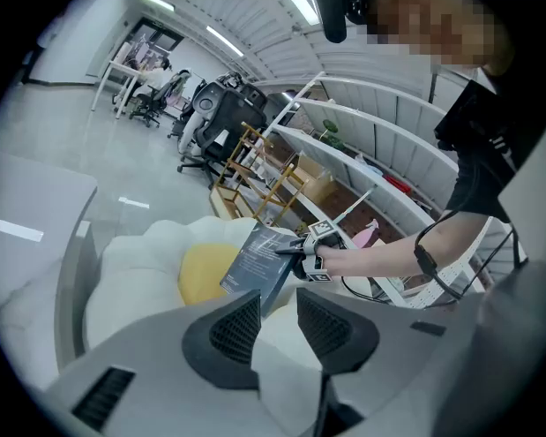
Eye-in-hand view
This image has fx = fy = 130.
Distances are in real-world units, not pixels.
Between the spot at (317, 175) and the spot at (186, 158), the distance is 1.658 meters.
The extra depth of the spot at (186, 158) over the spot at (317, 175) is 0.608 meters.
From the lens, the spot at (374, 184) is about 0.716 meters away.
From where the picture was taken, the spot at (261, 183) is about 1.010 meters away.
